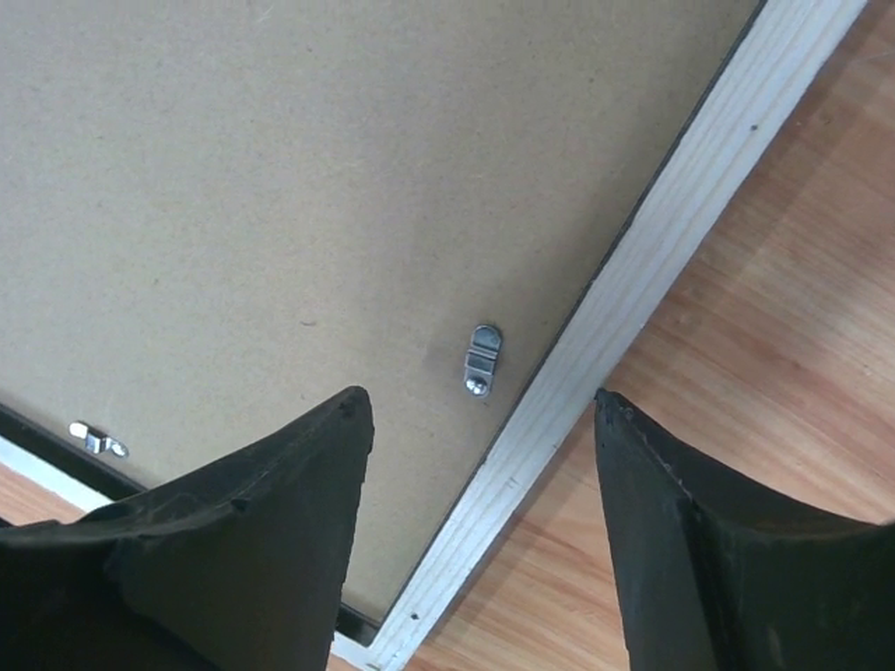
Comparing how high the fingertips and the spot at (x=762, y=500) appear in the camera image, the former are higher.
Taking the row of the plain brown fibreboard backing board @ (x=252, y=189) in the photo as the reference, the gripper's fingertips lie below it.
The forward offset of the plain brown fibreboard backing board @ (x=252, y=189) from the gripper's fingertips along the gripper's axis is 61 mm.
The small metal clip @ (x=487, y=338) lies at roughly 173 mm from the camera.
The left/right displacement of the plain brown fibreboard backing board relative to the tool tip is 68 mm left.
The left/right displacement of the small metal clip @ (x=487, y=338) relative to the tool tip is 1 mm right.
